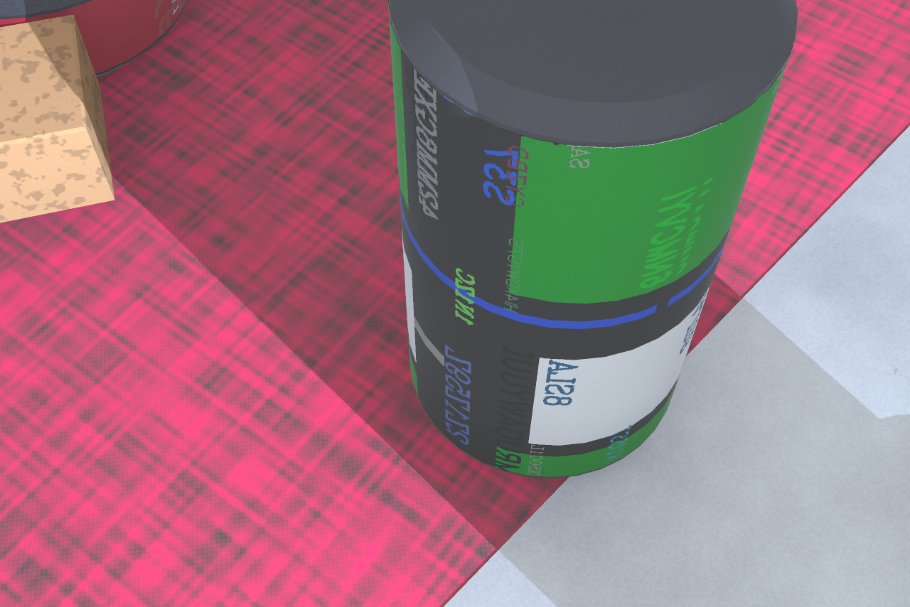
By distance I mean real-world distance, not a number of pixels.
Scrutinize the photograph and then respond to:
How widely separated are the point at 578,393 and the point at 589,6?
0.269ft

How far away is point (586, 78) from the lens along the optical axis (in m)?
0.160

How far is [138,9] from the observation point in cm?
32.0

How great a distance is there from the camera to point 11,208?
296mm

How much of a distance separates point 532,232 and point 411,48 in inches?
1.39

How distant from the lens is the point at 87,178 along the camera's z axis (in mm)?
294

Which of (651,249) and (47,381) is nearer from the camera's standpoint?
(651,249)

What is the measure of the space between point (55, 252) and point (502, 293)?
6.04 inches

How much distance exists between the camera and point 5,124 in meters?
0.280

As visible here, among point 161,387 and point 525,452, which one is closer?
point 525,452

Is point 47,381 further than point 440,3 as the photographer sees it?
Yes

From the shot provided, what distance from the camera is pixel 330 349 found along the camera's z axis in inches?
10.92

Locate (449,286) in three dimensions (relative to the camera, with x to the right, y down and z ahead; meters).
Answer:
(-0.001, -0.003, 0.205)

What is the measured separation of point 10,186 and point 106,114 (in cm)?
4.5

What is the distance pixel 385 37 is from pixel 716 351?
146 mm

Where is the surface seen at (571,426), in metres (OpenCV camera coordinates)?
(0.025, 0.026, 0.231)

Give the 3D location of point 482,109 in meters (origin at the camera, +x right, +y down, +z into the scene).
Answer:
(0.004, -0.029, 0.161)

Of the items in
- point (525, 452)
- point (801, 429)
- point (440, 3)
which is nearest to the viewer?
point (440, 3)

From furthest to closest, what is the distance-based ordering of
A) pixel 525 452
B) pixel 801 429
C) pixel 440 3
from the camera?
pixel 801 429 → pixel 525 452 → pixel 440 3

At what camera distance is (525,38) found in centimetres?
16.5

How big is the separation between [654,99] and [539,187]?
0.073 ft

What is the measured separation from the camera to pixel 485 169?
171 mm

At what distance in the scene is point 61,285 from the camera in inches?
11.35
